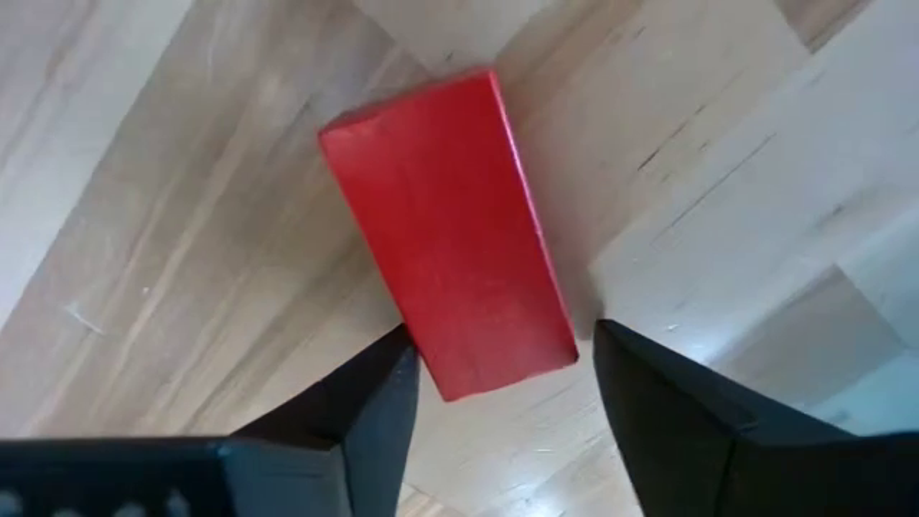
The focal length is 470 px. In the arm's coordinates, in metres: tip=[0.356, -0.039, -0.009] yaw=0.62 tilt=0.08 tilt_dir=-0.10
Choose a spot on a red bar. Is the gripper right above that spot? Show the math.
Red bar: pixel (420, 150)
Going straight down, the gripper lands at: (512, 339)
Error right in the image: about -0.019 m
Error up in the image: about 0.046 m
Image right, in the arm's axes = (cos(yaw), sin(yaw)) = (cos(0.62), sin(0.62)) = (0.814, 0.581)
Image up, in the arm's axes = (-sin(yaw), cos(yaw)) = (-0.581, 0.814)
Move = error right * image right + error up * image up = -0.019 * (0.814, 0.581) + 0.046 * (-0.581, 0.814) = (-0.042, 0.026) m
Goal = tip + move = (0.356, -0.039) + (-0.042, 0.026) = (0.314, -0.013) m
Length of the move = sqrt((-0.042)^2 + 0.026^2) = 0.049 m
Lined up (within 0.02 m)? 0.049 >= 0.02, so no
